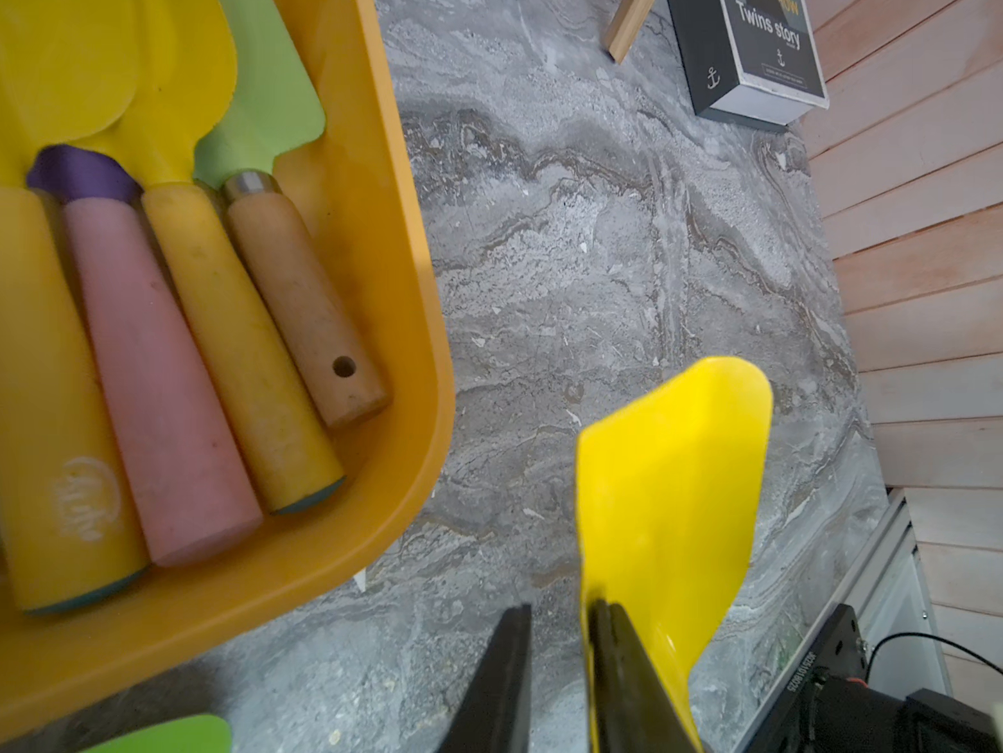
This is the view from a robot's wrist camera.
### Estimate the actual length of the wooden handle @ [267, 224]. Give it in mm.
roughly 80 millimetres

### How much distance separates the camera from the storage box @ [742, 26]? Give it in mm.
roughly 335 millimetres

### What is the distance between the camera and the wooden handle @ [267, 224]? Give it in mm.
roughly 145 millimetres

